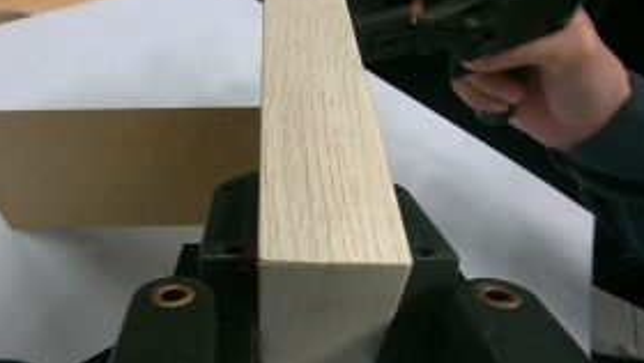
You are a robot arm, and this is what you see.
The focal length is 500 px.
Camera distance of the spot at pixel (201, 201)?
about 24.0 cm

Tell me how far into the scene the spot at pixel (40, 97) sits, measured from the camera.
about 32.1 cm

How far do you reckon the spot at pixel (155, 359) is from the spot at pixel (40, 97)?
about 32.4 cm

